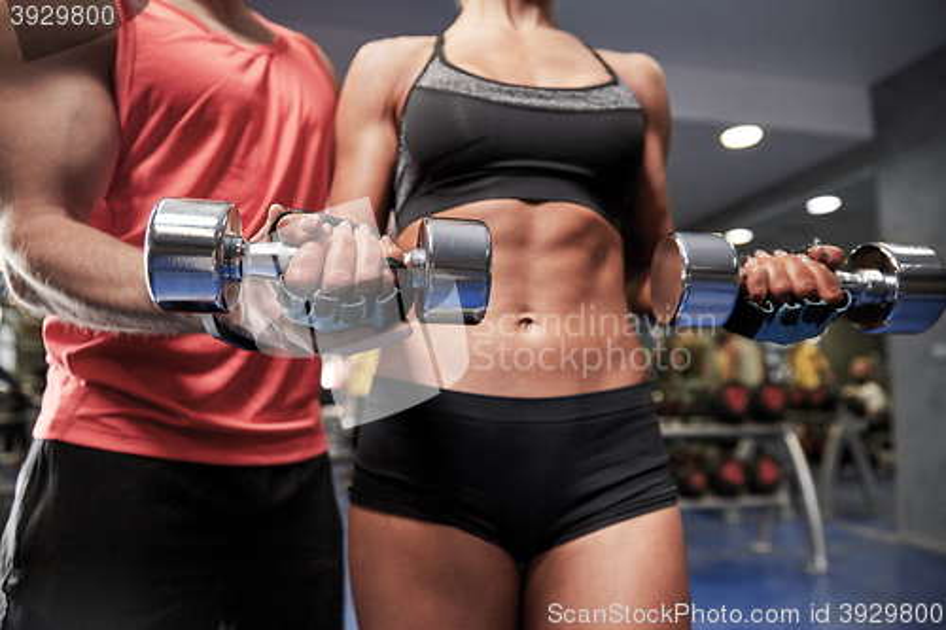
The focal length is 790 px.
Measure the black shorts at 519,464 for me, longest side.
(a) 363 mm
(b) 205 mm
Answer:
a
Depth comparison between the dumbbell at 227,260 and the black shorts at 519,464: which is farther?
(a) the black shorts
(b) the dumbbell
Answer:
a
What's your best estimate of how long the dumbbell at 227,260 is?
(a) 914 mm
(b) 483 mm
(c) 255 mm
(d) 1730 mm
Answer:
c
